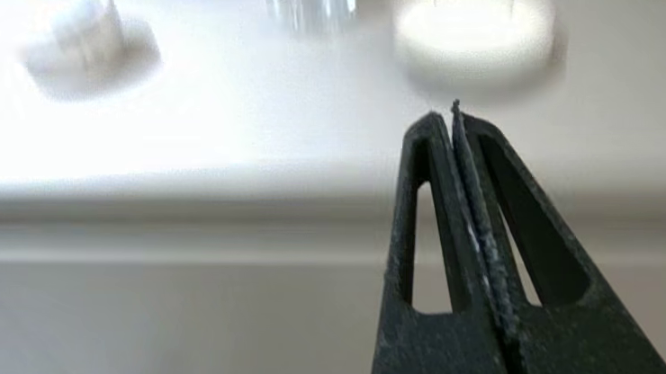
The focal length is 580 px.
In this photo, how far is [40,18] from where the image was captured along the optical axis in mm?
395

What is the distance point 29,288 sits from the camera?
405 millimetres

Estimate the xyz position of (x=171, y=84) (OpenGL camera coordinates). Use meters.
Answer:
(-0.114, 0.074, -0.419)

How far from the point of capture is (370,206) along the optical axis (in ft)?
1.057

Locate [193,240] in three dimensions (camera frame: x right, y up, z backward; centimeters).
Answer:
(-8.2, -3.2, -35.5)

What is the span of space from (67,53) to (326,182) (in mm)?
204

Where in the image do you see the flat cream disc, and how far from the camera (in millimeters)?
(475, 25), 362 millimeters

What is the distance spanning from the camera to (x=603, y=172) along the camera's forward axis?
11.91 inches

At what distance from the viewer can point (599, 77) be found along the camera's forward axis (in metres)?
0.365

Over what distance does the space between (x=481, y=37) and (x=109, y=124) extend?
0.812 ft

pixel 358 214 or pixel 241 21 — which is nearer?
pixel 358 214

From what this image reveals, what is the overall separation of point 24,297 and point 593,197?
1.223 feet

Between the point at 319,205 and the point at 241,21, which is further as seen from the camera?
the point at 241,21

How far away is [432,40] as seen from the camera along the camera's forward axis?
0.359 m

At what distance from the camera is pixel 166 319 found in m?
0.400

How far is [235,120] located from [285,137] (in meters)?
0.040

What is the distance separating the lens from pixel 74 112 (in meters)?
0.402

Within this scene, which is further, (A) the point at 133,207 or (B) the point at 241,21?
(B) the point at 241,21
